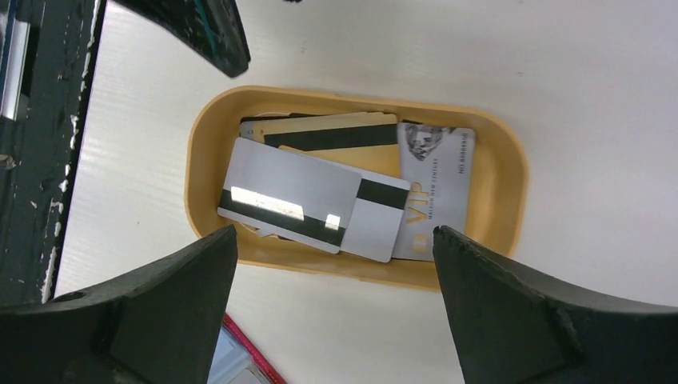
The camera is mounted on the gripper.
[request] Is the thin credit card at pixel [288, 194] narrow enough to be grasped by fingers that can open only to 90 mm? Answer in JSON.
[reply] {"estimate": true}
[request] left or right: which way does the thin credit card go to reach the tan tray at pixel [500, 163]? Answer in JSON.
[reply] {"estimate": "right"}
